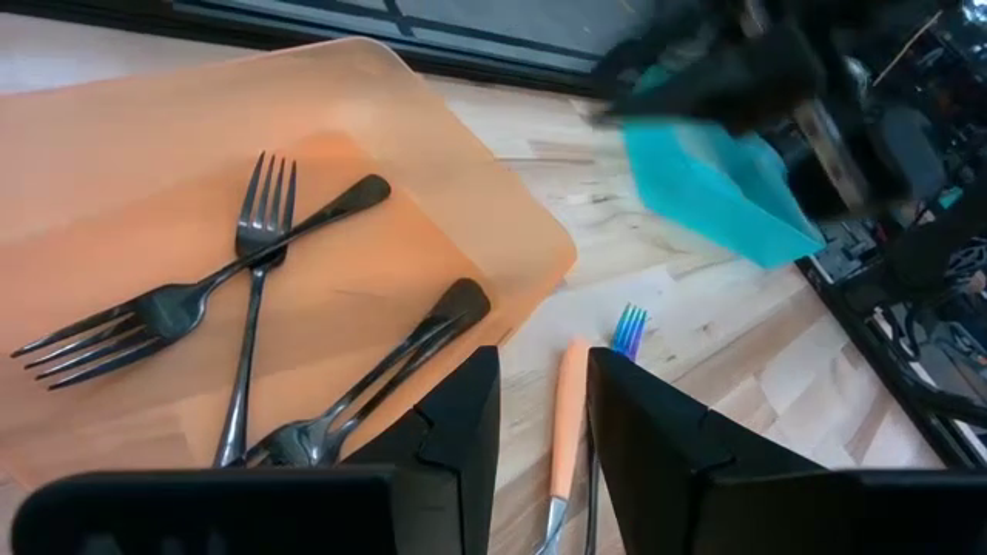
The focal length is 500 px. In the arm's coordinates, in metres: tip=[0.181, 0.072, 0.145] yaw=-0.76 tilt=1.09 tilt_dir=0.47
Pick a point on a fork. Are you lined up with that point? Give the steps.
Fork: at (262, 228)
Where the gripper would land if it went straight down: (325, 508)
Offset right in the image ~ -0.062 m
Offset up in the image ~ 0.132 m
Image right, in the arm's axes = (cos(yaw), sin(yaw)) = (cos(-0.76), sin(-0.76)) = (0.725, -0.689)
Image up, in the arm's axes = (-sin(yaw), cos(yaw)) = (0.689, 0.725)
Move = offset right * image right + offset up * image up = -0.062 * (0.725, -0.689) + 0.132 * (0.689, 0.725) = (0.046, 0.138) m
Target = tip + move = (0.181, 0.072) + (0.046, 0.138) = (0.227, 0.210) m
Distance to move = sqrt(0.046**2 + 0.138**2) = 0.145 m
Lined up (within 0.02 m)? 0.145 >= 0.02, so no
